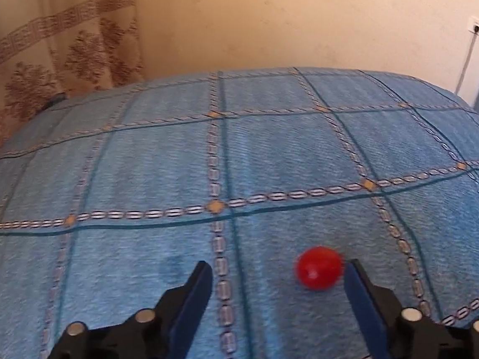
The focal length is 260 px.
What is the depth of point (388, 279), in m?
0.154
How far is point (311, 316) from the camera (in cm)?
13.8
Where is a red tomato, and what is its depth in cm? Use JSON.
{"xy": [319, 268], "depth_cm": 13.9}
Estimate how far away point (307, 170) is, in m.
0.217
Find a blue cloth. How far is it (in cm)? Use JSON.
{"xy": [98, 207], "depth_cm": 17.2}
